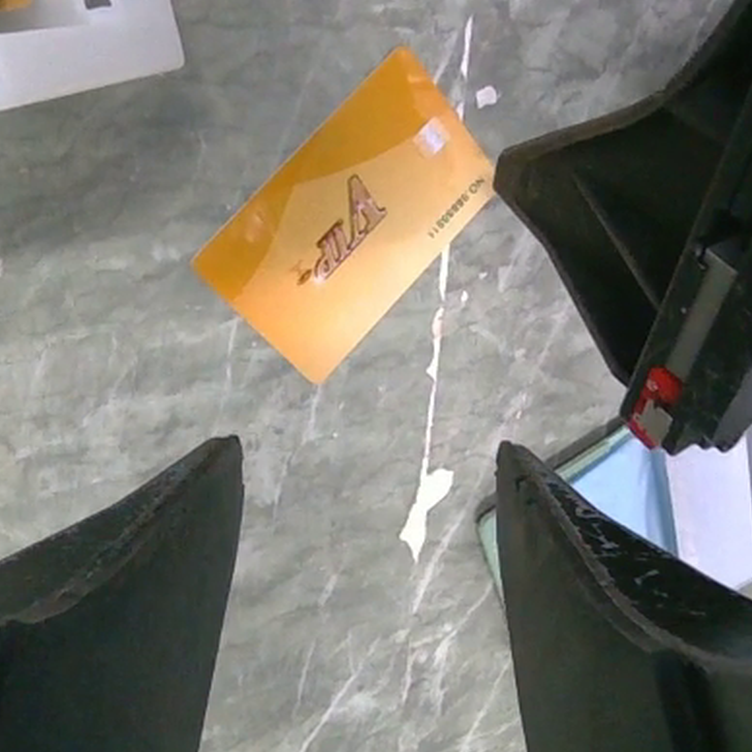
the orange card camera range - 238 mm
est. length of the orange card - 84 mm
